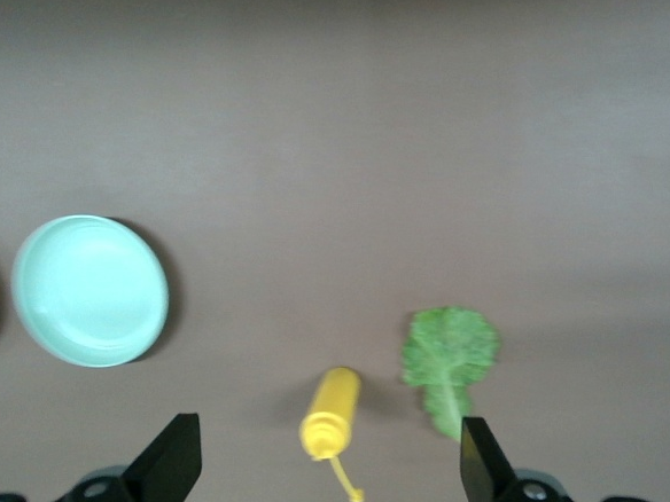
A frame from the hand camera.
**How much lateral travel brings the tool tip in line with the yellow squeeze bottle at (327, 423)?**
0.9 inches to the left

**what sideways move puts the gripper in line with the lettuce leaf at (451, 346)?**
4.8 inches to the right

**Quick one: depth of the lettuce leaf at (451, 346)?**
21.4 inches

**How deep is the yellow squeeze bottle at (327, 423) relative to the fingertips, in the gripper's pointing direction?**
10.2 inches

